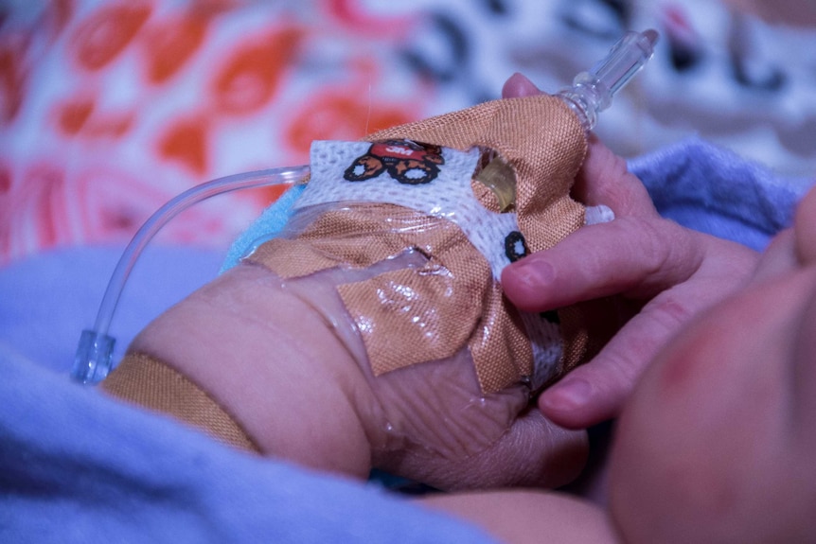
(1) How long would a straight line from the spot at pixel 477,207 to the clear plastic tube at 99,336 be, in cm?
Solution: 6.6 cm
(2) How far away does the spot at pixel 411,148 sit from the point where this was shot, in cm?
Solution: 19.2 cm
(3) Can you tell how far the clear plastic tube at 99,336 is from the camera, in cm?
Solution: 20.0 cm
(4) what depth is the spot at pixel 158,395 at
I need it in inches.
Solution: 6.4 in
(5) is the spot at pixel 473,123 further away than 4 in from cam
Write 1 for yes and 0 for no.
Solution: 1
